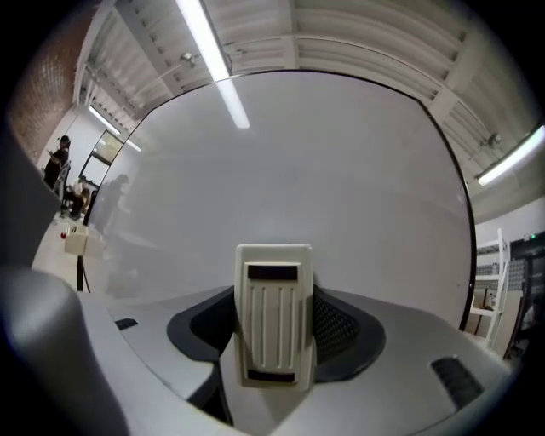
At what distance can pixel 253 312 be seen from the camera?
3.01 inches

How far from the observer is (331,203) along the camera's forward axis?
0.412 feet

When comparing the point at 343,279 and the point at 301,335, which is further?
the point at 343,279

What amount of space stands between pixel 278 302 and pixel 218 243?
3.25 inches

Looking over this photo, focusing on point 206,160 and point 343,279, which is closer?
point 343,279

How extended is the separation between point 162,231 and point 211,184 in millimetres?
92

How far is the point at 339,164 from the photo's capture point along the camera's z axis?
0.452ft

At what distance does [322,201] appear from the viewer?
127mm

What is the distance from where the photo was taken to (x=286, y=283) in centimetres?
8.2

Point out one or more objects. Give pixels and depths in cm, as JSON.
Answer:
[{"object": "eraser", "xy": [273, 315], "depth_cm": 7.6}]

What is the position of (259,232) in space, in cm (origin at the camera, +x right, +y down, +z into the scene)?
(-1.5, 1.4, 12.4)

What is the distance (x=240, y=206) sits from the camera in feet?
0.433

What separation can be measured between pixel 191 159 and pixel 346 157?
0.217 meters

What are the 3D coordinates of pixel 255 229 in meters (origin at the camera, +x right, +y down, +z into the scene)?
(-0.019, 0.011, 0.124)

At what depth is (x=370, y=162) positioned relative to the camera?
136mm

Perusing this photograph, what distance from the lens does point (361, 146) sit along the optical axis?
0.144m

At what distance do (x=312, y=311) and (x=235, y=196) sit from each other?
0.128 meters

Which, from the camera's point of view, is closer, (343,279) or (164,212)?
(343,279)
